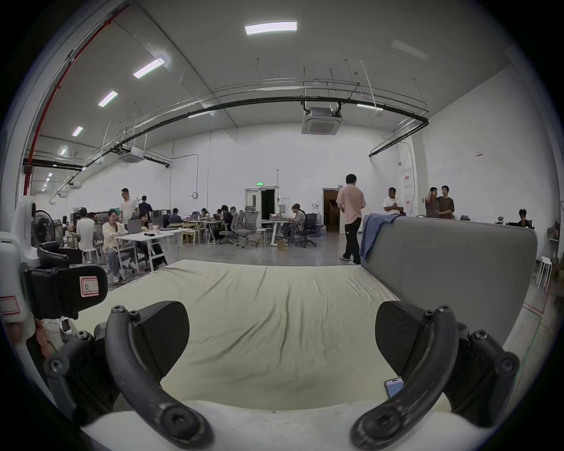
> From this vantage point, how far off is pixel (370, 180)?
I'd estimate 7.04m.
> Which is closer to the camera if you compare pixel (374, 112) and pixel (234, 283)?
Pixel (234, 283), I think.
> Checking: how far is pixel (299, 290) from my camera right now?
It's about 1.09m away.
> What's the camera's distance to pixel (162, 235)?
About 1.90m.
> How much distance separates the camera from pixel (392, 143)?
4.97m or so.
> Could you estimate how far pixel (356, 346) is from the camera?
It's about 0.52m away.
